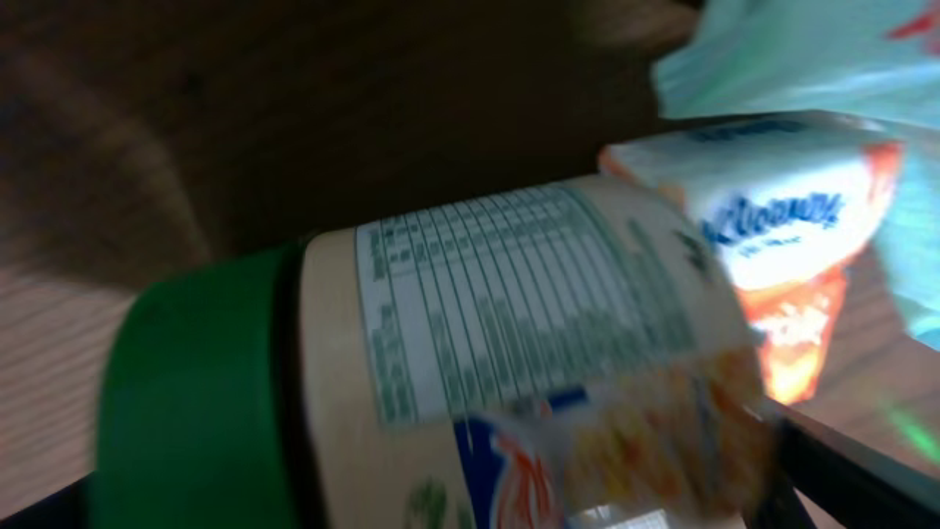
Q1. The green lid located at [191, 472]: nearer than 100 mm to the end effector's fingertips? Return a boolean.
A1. true

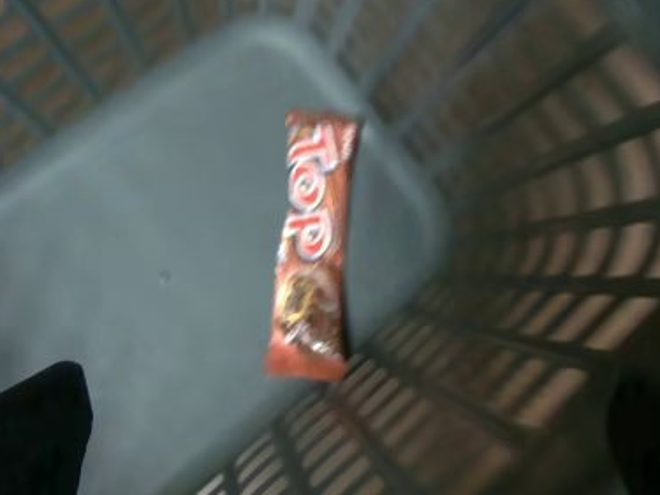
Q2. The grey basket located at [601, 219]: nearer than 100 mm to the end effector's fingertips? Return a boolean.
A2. false

